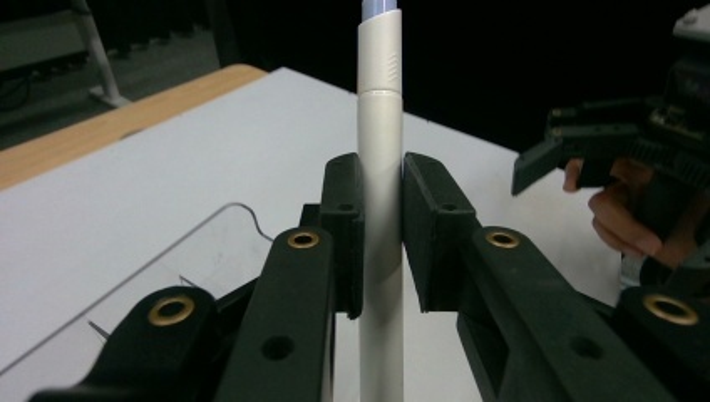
Quick one: the slim white pen at (379, 193) nearer the lens than the surface at (30, 41)?
(A) Yes (B) No
-> A
Please tell me the depth of the surface at (302, 86) as seen from the camera.
(A) 55.0 centimeters (B) 28.6 centimeters
-> A
From the camera's point of view, is the surface at (675, 84) or the surface at (7, 186) farther away?
(A) the surface at (675, 84) (B) the surface at (7, 186)
-> B
